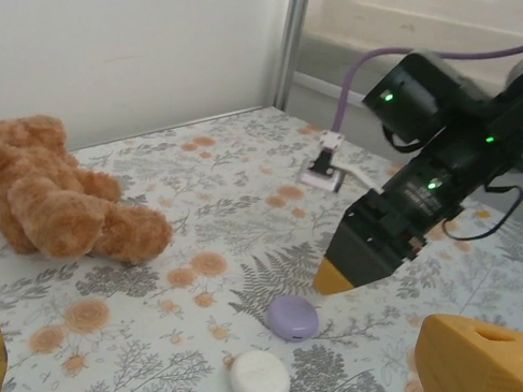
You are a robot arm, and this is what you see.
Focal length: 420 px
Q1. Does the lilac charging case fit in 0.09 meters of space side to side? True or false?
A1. true

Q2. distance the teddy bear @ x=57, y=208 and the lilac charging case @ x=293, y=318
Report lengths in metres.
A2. Around 0.241 meters, point to point.

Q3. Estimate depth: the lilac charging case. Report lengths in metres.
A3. Maybe 0.401 meters.

